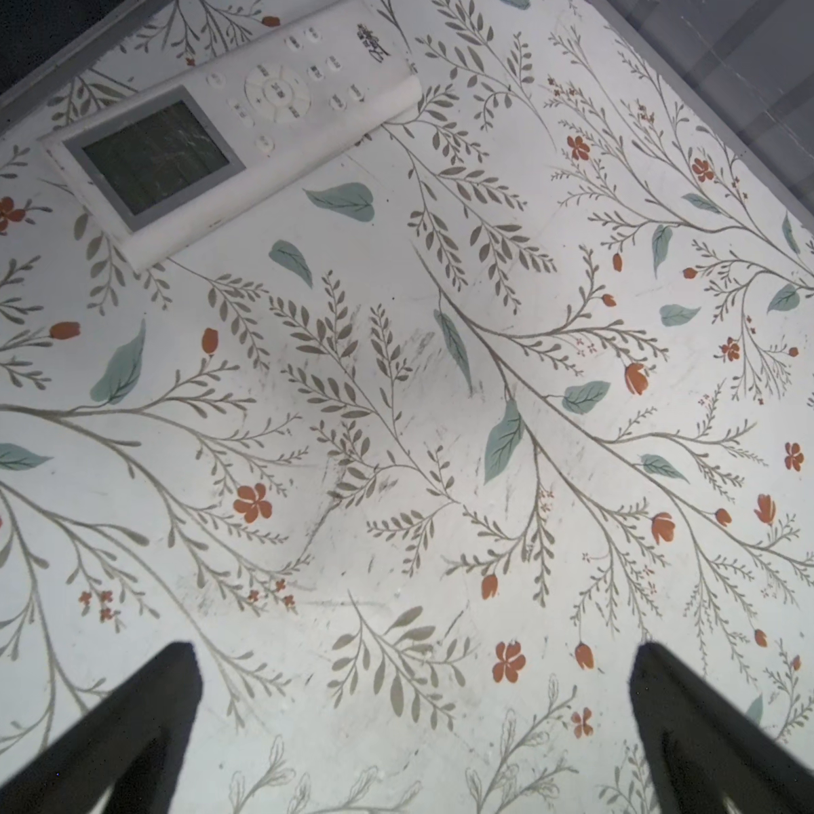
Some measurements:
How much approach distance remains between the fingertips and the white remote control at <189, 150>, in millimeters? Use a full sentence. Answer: The forward offset of the white remote control at <189, 150> from the gripper's fingertips along the approach axis is 141 mm.
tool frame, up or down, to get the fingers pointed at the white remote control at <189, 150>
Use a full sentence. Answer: To aim directly at the white remote control at <189, 150>, the end effector must shift, in its own frame, up.
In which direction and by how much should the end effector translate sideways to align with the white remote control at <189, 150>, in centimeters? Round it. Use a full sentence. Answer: The left/right displacement of the white remote control at <189, 150> relative to the tool tip is 9 cm to the left.
